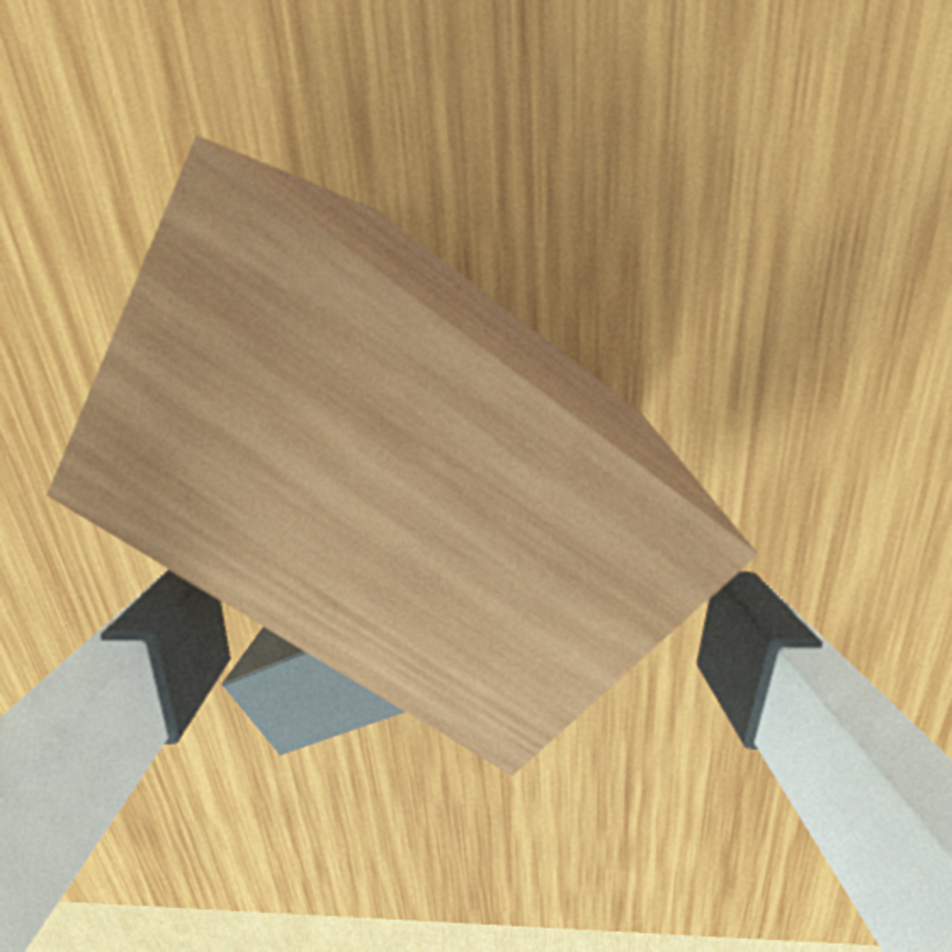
From the wrist camera view, is the block at (386, 463) on the gripper's left side? Return a boolean.
=> True
If the end effector should aim straight at pixel (889, 96), what in-plane move is needed? Report lengths in inches.
=> Right 3.7 inches; up 4.0 inches
What is the distance that the fingertips are from pixel (713, 723)? Report lengths in inches.
=> Approx. 5.0 inches
distance gripper fingertips→pixel (97, 189)? Report lengths in inches.
=> Approx. 5.6 inches
Up-down offset from the TCP line to the block at (386, 463), per the wrist camera? Report lengths in inches.
=> Up 1.6 inches
